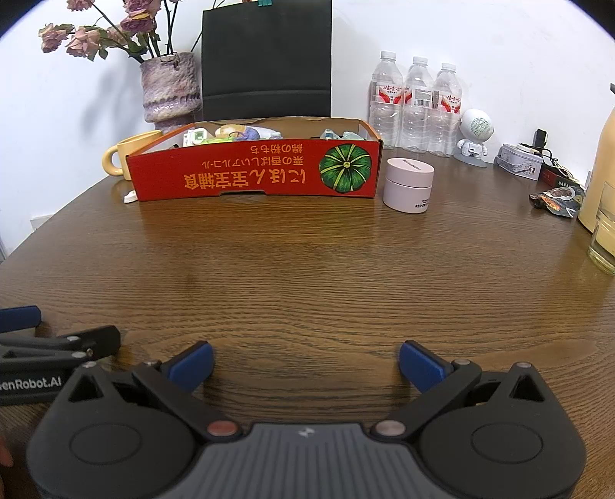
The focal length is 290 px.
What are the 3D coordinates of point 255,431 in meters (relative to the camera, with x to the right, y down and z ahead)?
(-0.011, 0.033, 0.054)

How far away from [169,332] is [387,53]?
1.995ft

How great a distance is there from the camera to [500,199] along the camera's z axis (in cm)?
36.5

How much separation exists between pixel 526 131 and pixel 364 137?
1.693 feet

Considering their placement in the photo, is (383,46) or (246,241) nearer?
(246,241)

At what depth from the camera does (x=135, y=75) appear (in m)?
0.49

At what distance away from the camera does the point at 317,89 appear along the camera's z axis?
0.43m

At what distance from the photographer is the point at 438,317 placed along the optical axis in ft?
0.58

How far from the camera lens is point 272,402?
13.2 centimetres

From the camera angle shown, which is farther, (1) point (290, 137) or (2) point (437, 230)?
(1) point (290, 137)

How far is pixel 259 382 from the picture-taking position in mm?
141

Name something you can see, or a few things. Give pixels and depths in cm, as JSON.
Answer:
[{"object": "red box", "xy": [254, 173], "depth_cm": 31.1}, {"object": "pink jar", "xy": [409, 184], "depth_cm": 27.7}, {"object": "table", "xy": [308, 269], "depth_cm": 21.6}]

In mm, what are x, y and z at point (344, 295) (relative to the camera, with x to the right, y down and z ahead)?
(24, 13, 194)

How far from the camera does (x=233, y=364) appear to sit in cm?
14.9

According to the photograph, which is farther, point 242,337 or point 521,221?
point 521,221

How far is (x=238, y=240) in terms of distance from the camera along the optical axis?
0.25 meters

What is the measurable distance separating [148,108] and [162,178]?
303 mm

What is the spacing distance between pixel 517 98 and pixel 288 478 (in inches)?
32.18
